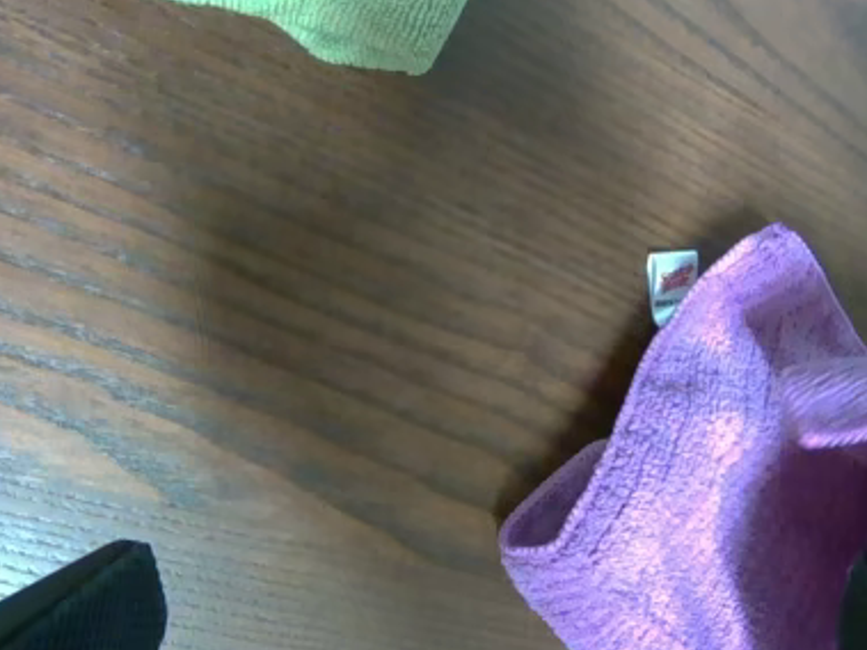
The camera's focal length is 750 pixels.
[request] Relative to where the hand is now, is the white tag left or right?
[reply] right
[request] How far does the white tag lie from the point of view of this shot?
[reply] 26.7 centimeters
